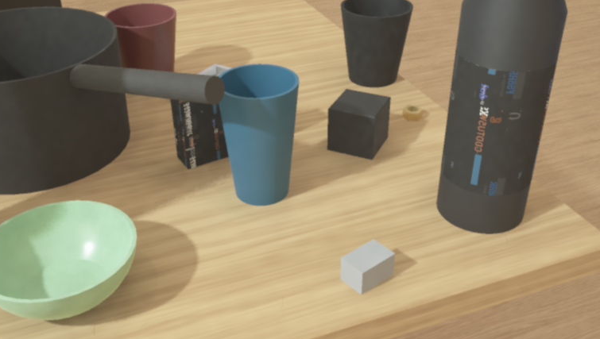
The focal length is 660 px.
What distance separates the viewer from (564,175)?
1.97 meters

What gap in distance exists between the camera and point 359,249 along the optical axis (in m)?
0.52

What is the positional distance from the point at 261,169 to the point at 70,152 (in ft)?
0.62

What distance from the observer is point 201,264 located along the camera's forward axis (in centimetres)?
53.5

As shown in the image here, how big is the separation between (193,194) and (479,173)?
0.26 metres

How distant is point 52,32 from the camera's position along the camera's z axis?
73.5 cm

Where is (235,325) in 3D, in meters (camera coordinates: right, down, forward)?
(-0.046, 0.113, 0.479)

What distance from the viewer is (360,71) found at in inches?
31.51

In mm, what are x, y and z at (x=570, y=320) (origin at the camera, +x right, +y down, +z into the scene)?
(599, 334, 1480)

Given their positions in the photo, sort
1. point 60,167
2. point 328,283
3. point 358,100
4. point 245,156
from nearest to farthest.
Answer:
point 328,283 < point 245,156 < point 60,167 < point 358,100

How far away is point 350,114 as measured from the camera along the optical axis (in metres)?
0.65

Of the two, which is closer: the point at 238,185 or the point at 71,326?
the point at 71,326

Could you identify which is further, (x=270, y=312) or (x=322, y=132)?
(x=322, y=132)

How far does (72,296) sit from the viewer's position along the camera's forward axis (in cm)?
44.4

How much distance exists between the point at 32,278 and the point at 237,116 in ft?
0.67

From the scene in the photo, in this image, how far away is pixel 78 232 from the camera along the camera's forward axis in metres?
0.54

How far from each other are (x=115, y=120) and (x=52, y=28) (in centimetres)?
15.8
